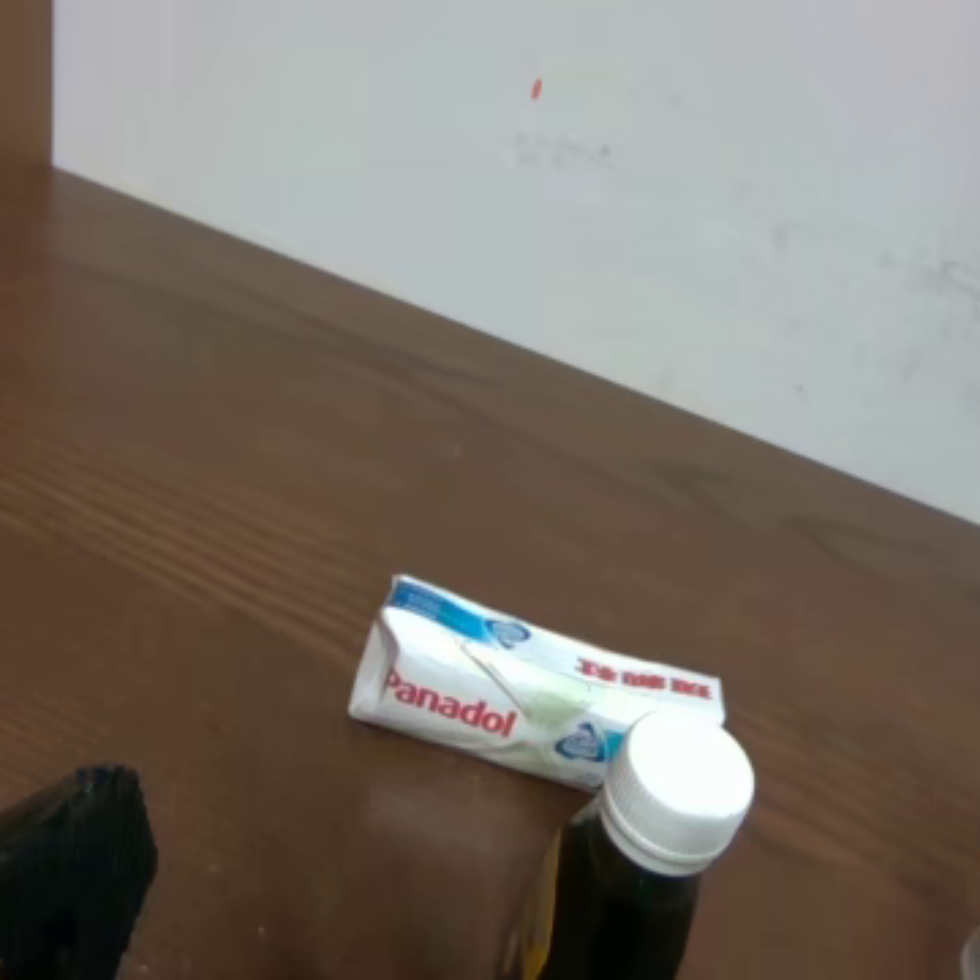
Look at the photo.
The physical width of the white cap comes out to 2.8cm.
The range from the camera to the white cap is 18.3cm.
